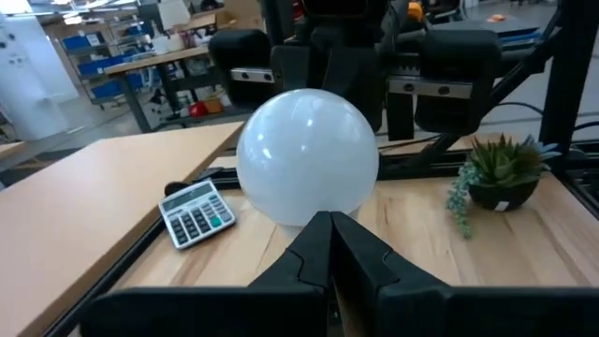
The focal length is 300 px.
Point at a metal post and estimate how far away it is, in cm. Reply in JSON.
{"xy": [573, 51], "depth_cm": 44.3}
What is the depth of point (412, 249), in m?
0.442
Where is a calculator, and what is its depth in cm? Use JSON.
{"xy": [197, 212], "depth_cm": 61.3}
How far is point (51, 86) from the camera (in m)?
4.680
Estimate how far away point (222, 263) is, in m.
0.496
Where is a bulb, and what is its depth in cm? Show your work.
Position in the image: (306, 146)
Opposite edges: (237, 174), (375, 137)
Apparent size = sqrt((375 - 237)^2 + (174 - 137)^2) = 143 px
Actual size ≈ 6.0 cm
Depth = focal length * actual size / apparent size = 300 * 6.0 / 143 = 12.6 cm
